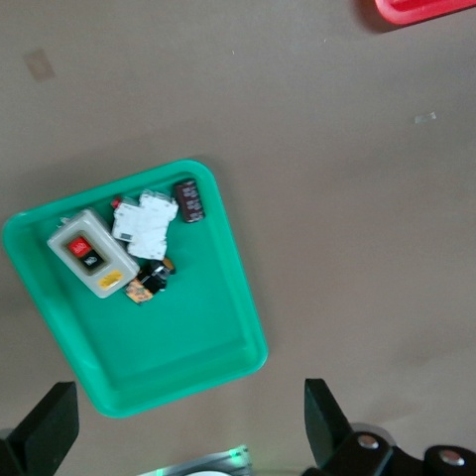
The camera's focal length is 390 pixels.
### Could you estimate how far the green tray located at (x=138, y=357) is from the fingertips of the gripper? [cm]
42.9 cm.

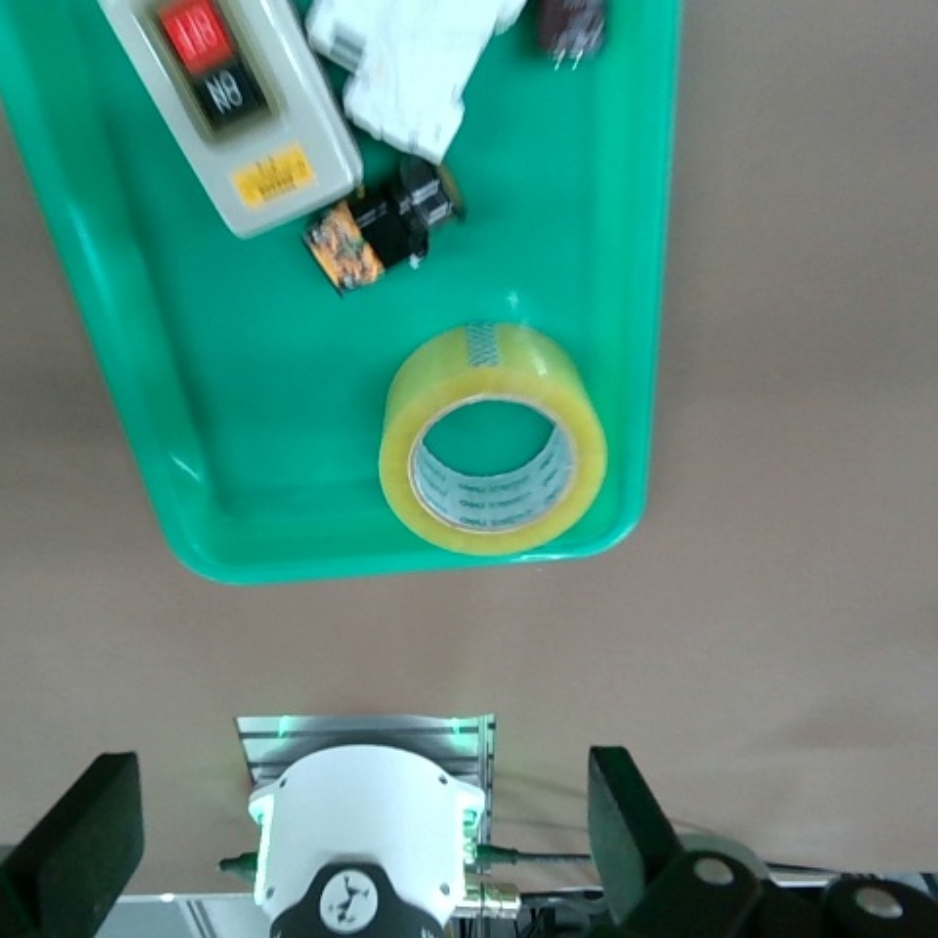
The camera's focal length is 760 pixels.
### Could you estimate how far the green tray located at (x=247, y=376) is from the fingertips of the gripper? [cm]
26.9 cm.

